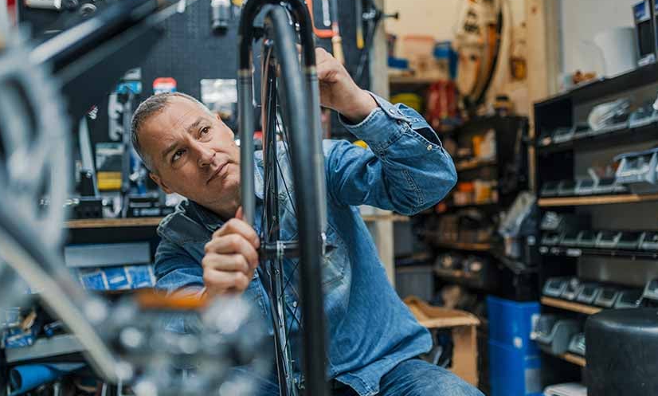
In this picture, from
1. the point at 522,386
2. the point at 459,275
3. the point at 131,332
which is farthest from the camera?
the point at 459,275

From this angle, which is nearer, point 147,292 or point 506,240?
point 147,292

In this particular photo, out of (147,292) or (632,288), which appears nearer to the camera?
(147,292)

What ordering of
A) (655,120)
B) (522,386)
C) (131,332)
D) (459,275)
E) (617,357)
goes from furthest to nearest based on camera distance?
(459,275) → (522,386) → (655,120) → (617,357) → (131,332)

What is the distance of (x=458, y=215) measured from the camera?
17.5ft

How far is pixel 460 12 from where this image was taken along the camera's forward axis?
231 inches

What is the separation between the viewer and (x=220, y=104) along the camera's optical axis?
2.64m

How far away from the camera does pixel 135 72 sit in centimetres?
266

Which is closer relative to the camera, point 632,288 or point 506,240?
point 632,288

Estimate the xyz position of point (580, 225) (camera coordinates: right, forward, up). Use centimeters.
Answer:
(139, 345, -15)

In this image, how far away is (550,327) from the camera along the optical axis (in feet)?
11.1

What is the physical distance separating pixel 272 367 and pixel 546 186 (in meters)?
2.50

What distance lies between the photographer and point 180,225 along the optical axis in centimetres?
141

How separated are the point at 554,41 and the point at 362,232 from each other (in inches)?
121

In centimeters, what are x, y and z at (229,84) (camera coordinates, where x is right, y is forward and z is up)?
(-43, 272, 50)

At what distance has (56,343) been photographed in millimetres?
2419

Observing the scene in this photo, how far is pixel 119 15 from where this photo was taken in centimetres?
74

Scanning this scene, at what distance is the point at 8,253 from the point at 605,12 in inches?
142

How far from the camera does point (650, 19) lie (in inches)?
106

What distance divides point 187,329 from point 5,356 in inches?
66.1

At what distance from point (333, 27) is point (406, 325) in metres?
1.69

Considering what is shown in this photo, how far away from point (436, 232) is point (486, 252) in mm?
935

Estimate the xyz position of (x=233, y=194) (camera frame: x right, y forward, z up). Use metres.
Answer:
(-0.21, 1.35, 0.01)
